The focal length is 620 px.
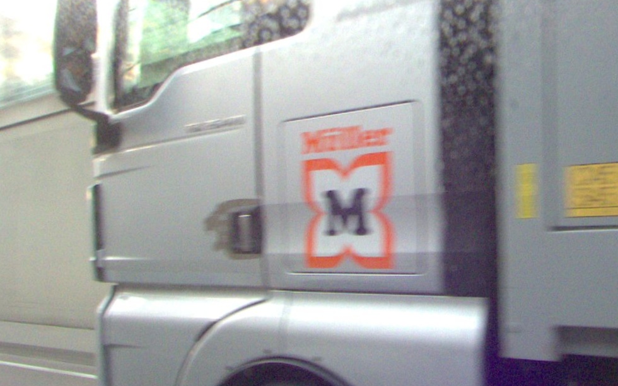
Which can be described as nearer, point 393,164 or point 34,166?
point 393,164

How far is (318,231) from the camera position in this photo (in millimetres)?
2168

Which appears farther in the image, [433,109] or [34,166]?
[34,166]

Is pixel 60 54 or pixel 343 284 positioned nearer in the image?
pixel 343 284

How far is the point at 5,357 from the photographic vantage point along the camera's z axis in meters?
8.80

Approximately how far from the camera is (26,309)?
11.9 metres

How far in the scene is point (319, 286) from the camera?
7.11ft

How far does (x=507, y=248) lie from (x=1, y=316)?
493 inches

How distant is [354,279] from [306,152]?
45 cm

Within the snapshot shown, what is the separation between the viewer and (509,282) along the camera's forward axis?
169 cm

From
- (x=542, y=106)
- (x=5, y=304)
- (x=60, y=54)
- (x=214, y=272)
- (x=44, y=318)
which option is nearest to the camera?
(x=542, y=106)

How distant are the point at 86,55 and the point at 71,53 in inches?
2.6

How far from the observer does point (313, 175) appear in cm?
217

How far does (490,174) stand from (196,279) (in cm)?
132

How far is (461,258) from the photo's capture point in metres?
1.95

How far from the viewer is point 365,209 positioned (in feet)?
6.72

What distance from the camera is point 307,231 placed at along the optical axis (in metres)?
2.18

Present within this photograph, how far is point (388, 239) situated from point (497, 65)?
0.64 meters

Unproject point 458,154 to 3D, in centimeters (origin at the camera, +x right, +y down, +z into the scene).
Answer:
(48, -12, 193)

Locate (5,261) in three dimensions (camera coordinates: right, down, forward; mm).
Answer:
(-5672, 1281, 12555)

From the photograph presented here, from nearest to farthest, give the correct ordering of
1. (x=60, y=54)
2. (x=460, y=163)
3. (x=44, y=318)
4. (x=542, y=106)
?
1. (x=542, y=106)
2. (x=460, y=163)
3. (x=60, y=54)
4. (x=44, y=318)

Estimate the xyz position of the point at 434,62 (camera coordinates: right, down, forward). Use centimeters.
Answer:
(42, -41, 203)

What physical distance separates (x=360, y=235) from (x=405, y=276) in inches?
8.0
